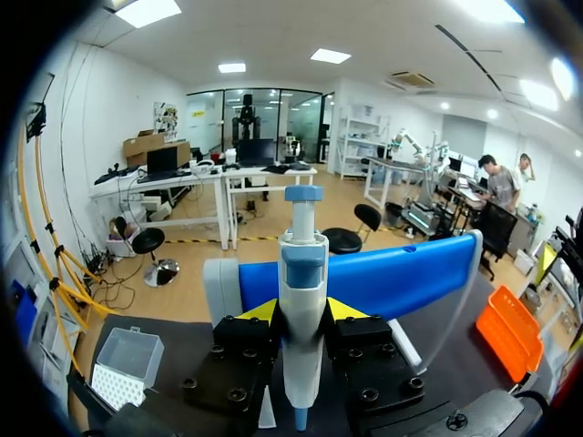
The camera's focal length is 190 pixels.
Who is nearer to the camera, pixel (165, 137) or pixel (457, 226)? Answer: pixel (457, 226)
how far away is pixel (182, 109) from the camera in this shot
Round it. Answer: 3.8 meters
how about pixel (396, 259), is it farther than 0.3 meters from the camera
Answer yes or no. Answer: no
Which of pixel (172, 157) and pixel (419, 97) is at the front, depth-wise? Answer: pixel (172, 157)
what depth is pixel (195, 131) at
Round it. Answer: 4.5 meters
